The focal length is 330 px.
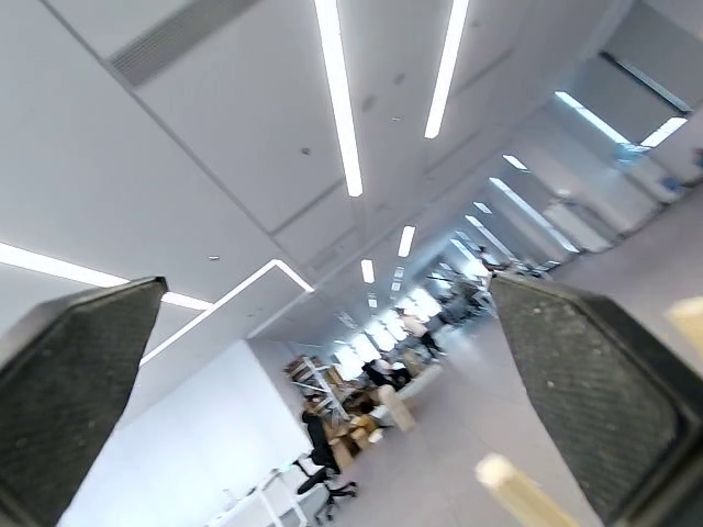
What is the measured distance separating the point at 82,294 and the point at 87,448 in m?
0.031

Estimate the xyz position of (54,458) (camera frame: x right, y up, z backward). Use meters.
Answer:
(-0.050, -0.030, -0.055)

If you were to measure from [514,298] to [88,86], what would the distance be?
195.1 cm

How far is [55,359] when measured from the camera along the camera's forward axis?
0.184 feet

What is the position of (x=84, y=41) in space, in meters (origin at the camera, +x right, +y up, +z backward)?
(-1.044, 0.926, -1.268)

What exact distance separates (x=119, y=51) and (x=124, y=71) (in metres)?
0.085

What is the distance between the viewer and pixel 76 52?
1288mm

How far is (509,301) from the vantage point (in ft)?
0.278

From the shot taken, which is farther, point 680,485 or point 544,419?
point 544,419

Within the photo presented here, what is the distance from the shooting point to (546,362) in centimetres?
7.0

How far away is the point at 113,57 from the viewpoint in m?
1.371

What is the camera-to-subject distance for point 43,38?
1.191 metres

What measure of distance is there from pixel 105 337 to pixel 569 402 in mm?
95

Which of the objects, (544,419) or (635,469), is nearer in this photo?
(635,469)

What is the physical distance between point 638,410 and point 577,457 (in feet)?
0.063

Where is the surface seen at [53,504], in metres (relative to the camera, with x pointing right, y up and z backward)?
(-0.050, -0.038, -0.054)

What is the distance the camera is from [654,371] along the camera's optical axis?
49mm

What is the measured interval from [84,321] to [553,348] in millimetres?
93

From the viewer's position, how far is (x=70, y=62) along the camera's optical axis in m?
1.301

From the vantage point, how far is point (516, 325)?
0.267 ft
